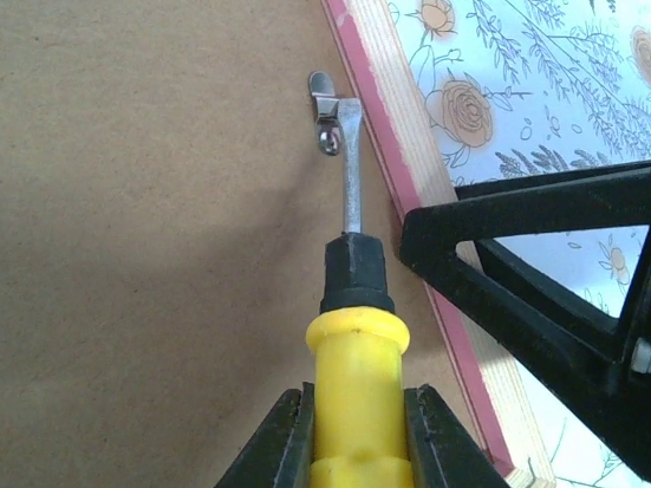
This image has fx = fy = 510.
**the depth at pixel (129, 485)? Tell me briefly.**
Maybe 100 mm.

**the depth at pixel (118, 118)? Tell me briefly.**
Maybe 108 mm.

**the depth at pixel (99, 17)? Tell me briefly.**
Maybe 110 mm.

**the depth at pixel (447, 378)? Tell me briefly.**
Maybe 155 mm.

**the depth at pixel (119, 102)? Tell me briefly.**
Maybe 109 mm.

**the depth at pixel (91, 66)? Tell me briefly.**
Maybe 108 mm.

